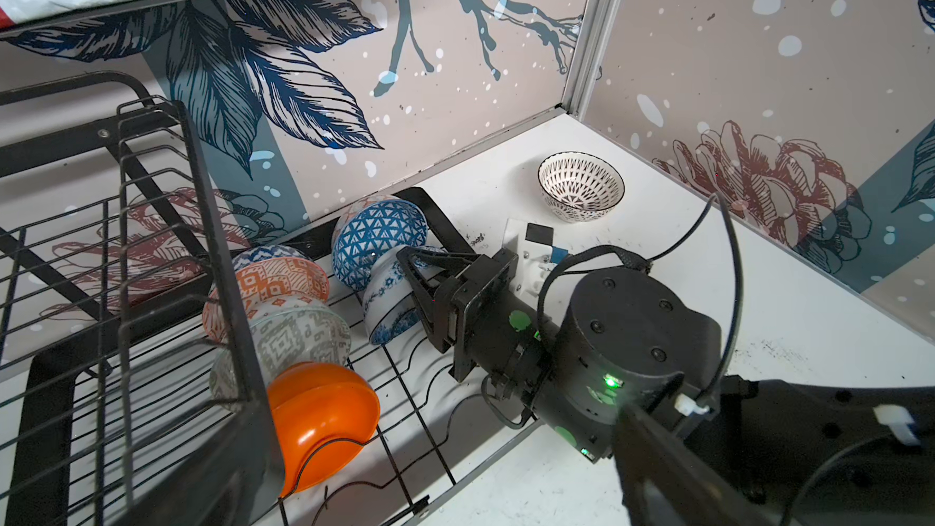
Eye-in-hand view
Tell me the sideways distance I'd have to cover to line up with the plain orange bowl at <324, 403>.
[a] right 3.5 inches
[b] left 3.5 inches

b

Measured only along the gripper's pointing direction, how far away from the fingertips is the plain orange bowl at <324, 403>?
[a] 10.7 inches
[b] 5.4 inches
[c] 21.2 inches
[d] 2.7 inches

b

Are my finger tips less than 8 inches off from the blue floral bowl at <388, 225>?
[a] Yes
[b] No

b

